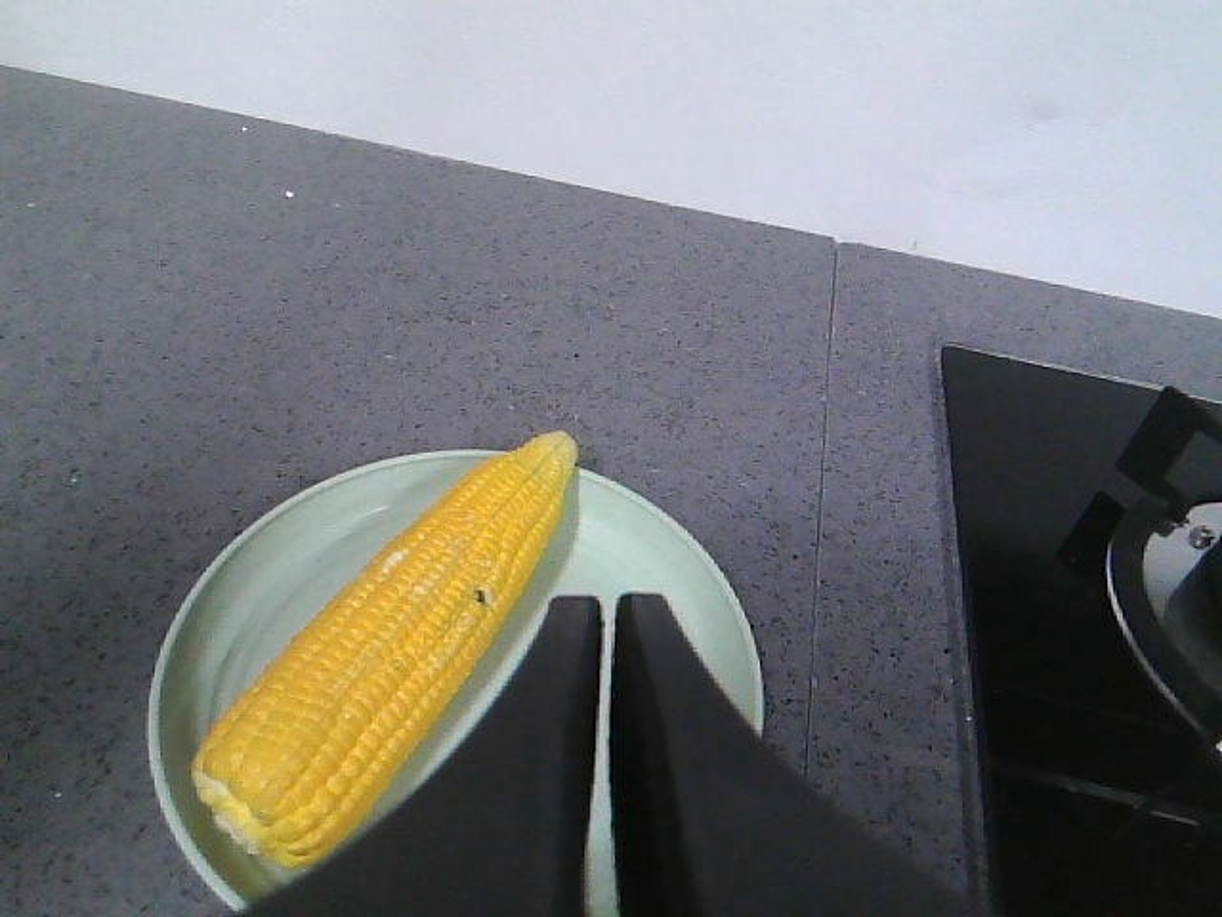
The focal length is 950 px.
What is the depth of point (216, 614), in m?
0.324
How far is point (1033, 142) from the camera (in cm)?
54.4
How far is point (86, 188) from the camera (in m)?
0.548
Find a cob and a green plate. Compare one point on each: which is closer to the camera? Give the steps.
Cob: pixel (298, 759), depth ≈ 26.0 cm
Green plate: pixel (617, 545), depth ≈ 37.7 cm
Compare the depths: 26.0 < 37.7
Closer to the camera: cob
